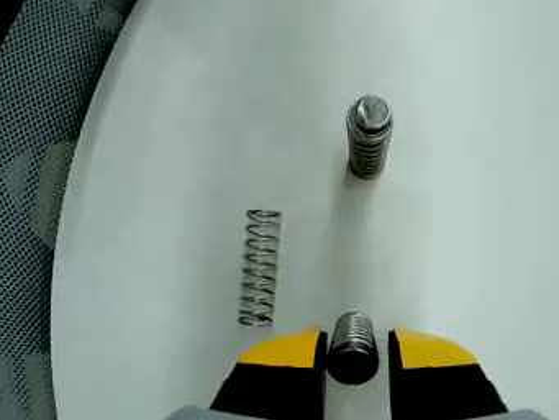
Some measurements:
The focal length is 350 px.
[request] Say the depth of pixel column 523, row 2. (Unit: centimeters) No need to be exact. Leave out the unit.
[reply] 15
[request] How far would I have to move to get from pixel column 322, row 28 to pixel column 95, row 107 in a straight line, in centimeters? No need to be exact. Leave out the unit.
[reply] 15
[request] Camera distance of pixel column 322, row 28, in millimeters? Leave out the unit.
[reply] 177
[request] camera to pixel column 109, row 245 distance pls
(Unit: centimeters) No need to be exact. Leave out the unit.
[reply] 18
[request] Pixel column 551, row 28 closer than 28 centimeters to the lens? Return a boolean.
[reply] True
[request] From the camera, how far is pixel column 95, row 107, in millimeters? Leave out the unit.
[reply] 202
